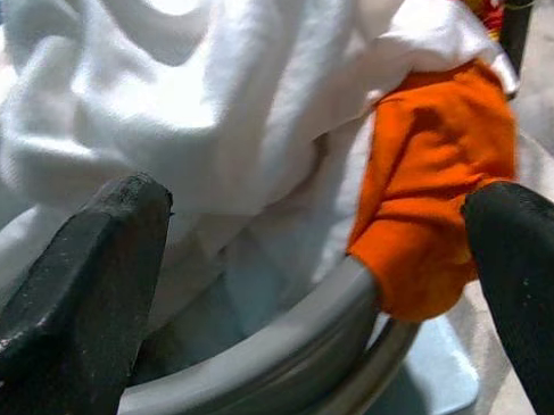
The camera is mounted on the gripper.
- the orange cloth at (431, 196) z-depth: 16.5 cm
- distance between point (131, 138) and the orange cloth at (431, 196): 10.6 cm
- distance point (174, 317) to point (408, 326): 11.4 cm
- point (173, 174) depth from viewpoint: 13.7 cm
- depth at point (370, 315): 17.0 cm
